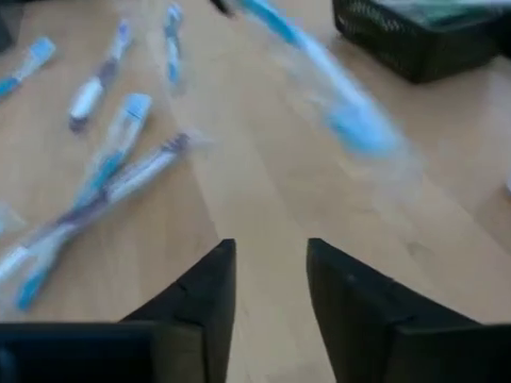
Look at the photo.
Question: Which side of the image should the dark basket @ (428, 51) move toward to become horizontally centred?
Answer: Left.

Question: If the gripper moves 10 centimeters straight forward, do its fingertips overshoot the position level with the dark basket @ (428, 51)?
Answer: Nope.

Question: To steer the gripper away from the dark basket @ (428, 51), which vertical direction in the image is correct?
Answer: Down.

